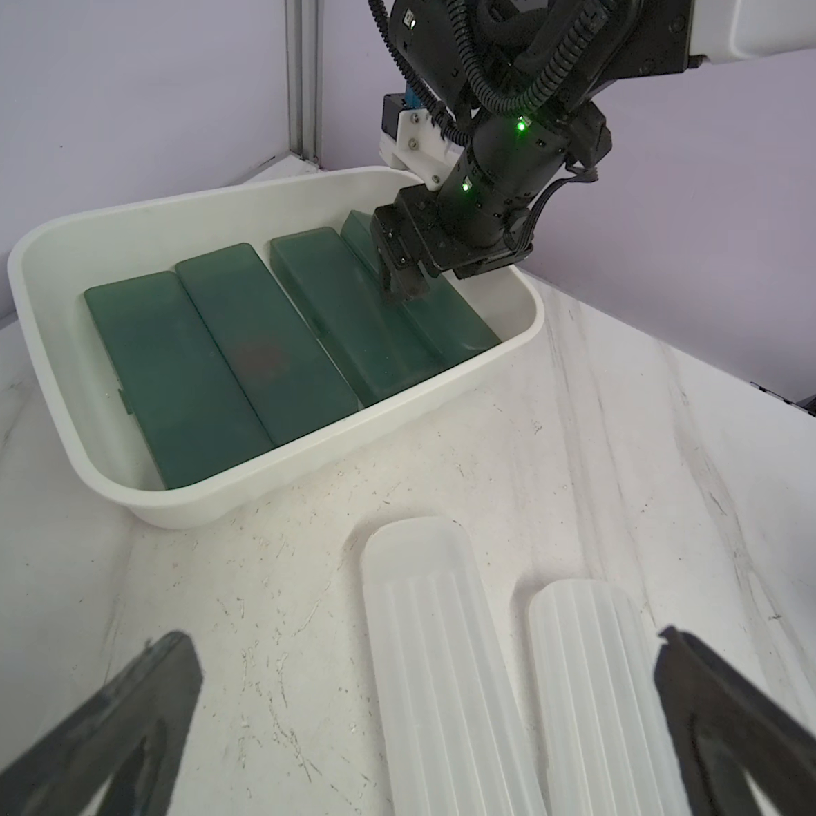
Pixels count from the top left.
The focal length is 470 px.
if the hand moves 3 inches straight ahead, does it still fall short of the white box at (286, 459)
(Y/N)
Y
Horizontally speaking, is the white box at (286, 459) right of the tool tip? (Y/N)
N
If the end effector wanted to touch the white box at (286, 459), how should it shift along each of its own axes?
3.5 inches left, 2.7 inches down and 6.6 inches forward
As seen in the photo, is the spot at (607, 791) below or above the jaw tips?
below
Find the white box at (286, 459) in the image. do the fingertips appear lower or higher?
lower
